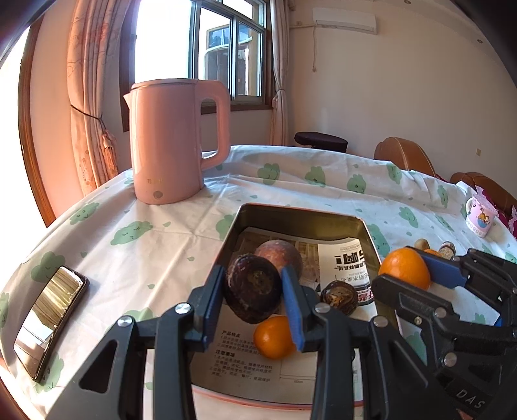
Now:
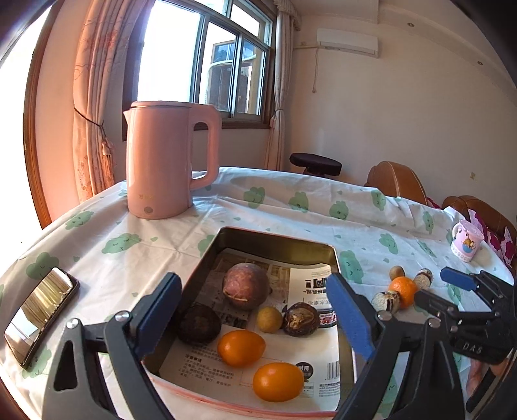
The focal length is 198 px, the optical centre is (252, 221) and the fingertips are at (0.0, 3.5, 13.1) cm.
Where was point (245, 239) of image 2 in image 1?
[267, 216]
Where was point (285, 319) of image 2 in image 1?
[322, 300]
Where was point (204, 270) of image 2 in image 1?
[227, 252]
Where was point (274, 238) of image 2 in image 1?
[298, 212]
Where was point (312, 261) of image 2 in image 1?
[339, 236]
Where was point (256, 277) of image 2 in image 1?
[290, 254]
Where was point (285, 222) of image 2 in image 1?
[304, 197]
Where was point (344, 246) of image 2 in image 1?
[366, 219]
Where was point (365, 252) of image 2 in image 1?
[387, 226]
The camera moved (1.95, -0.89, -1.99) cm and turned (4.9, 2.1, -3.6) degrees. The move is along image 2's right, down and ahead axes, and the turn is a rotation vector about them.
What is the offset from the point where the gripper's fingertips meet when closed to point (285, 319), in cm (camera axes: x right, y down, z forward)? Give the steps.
Match in image 1: (322, 300)
Lens distortion: too large to triangulate
Depth: about 17.3 cm
Right of the camera: about 3.1 cm
Down from the camera: about 9.5 cm
From the fingertips = (right, down, depth) - fingertips = (3.1, 9.5, 17.3) - (0.0, 3.5, 13.1) = (3.1, 6.0, 4.2) cm
Between the fingers? no
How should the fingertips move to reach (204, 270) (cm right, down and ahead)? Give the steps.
Match in image 1: (227, 252)
Lens distortion: too large to triangulate
Depth: about 21.0 cm
Right of the camera: about -5.4 cm
Down from the camera: about 5.4 cm
From the fingertips = (right, down, depth) - fingertips = (-5.4, 5.4, 21.0) - (0.0, 3.5, 13.1) = (-5.4, 1.9, 7.9) cm
Between the fingers? no
